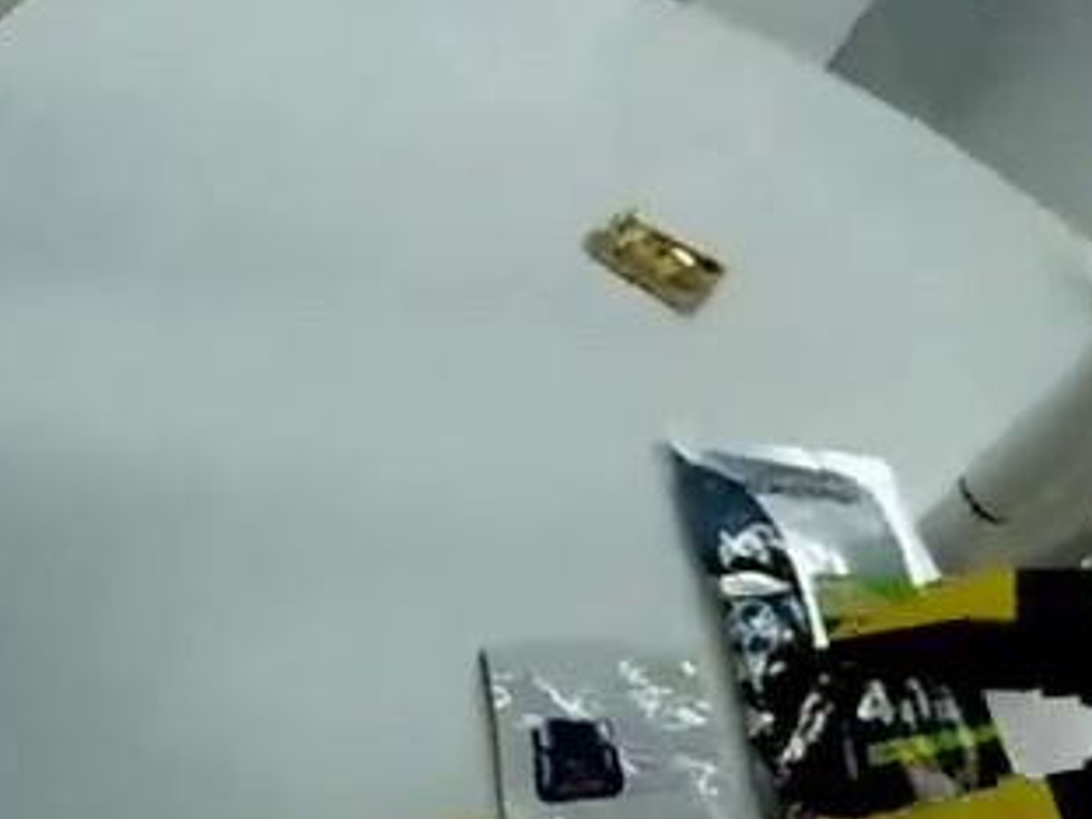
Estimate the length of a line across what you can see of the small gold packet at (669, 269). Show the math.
Actual size ≈ 6.3 cm
Opposite edges: (600, 228), (708, 292)
Size in pixels = √((708 - 600)² + (292 - 228)²) = 126 px
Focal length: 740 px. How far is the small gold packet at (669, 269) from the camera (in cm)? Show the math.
Depth = focal length × actual size / size in pixels = 740 × 6.3 / 126 = 37.0 cm
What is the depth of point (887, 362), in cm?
41.0
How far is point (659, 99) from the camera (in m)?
0.541
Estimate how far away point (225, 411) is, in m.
0.194
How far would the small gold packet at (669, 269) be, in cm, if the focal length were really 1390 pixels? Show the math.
Depth = focal length × actual size / size in pixels = 1390 × 6.3 / 126 = 69.5 cm
